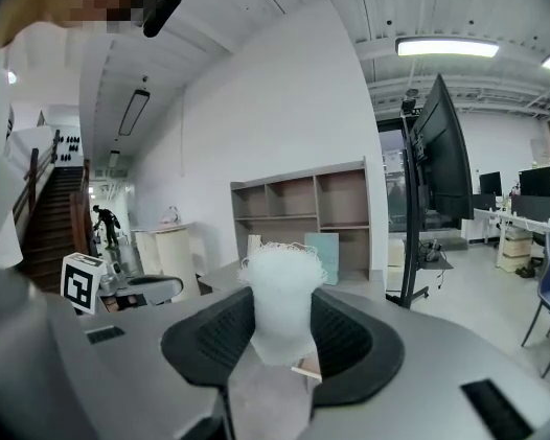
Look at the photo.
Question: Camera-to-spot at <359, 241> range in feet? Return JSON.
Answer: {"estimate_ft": 2.7}

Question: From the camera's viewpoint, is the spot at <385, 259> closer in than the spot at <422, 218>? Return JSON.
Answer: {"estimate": true}

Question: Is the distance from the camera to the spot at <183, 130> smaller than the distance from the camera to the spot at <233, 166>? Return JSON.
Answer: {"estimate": false}

